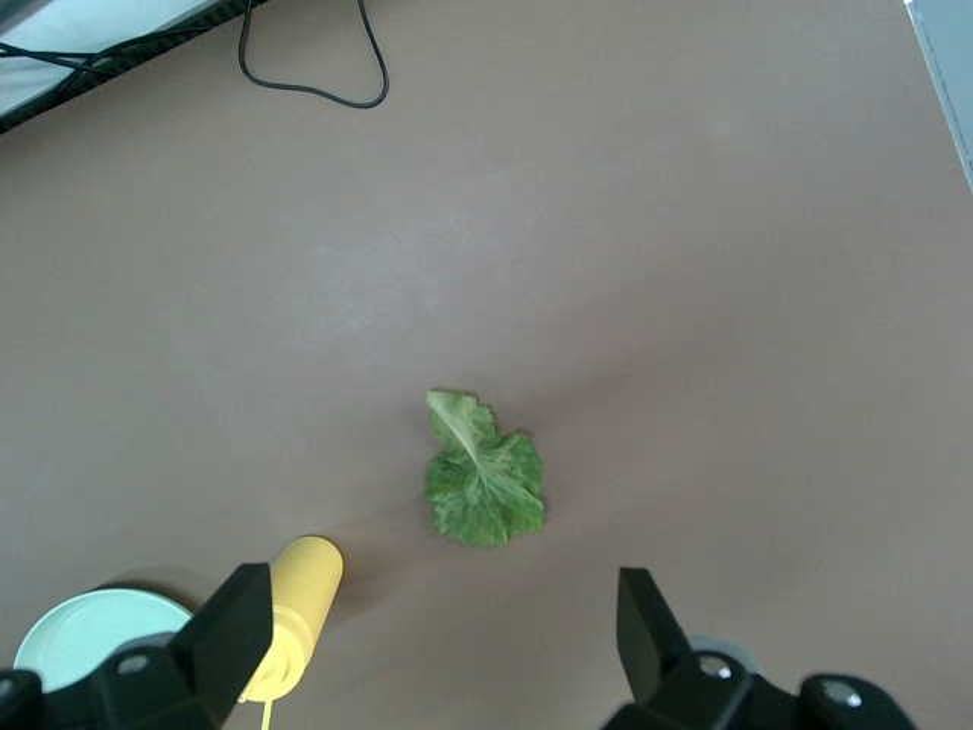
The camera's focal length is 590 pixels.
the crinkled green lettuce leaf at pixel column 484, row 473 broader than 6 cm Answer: Yes
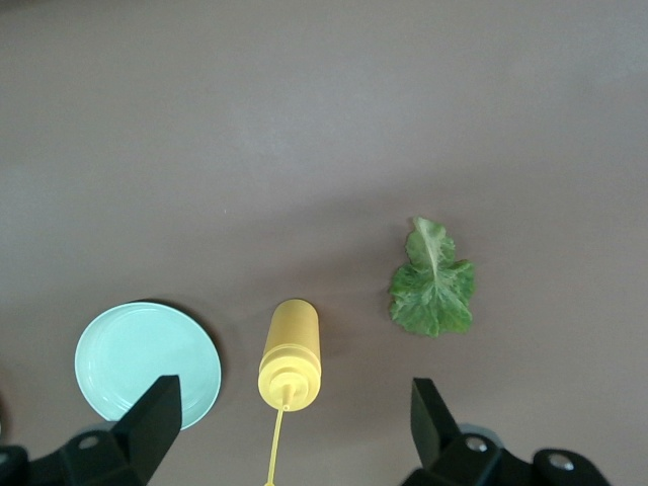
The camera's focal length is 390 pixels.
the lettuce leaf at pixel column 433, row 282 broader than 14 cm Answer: No
